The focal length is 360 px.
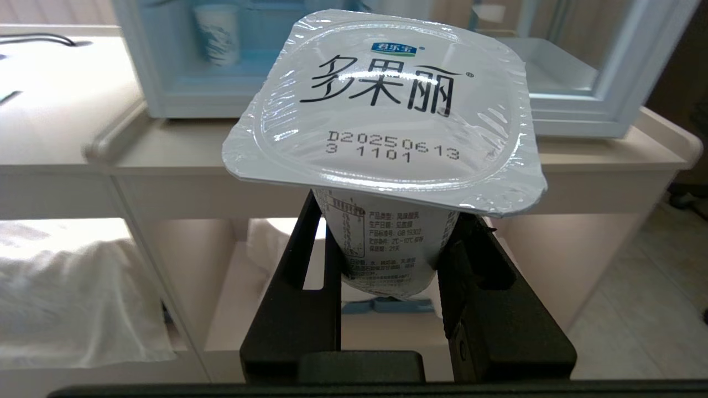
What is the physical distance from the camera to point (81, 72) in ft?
2.53

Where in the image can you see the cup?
(381,111)

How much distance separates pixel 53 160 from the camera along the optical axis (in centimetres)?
49.3

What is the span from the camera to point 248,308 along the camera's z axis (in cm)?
89.4

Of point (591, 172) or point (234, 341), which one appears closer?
point (591, 172)

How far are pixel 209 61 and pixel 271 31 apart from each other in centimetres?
13.7

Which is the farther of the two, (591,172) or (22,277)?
(22,277)

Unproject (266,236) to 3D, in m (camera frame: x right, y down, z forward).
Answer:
(-0.200, 0.080, 0.815)

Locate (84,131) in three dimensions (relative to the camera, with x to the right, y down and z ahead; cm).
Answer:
(-42.0, -10.8, 55.9)

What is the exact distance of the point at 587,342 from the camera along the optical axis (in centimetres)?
127.1

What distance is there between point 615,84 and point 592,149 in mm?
98

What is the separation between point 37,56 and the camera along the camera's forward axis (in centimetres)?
84.6

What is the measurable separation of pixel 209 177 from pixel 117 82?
1.355 feet

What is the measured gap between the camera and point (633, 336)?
1295 millimetres

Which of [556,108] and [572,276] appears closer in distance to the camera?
[556,108]

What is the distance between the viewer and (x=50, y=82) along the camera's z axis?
0.72 meters

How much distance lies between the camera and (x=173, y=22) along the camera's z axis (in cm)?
56.4

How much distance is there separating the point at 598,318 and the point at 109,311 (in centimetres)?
156.2
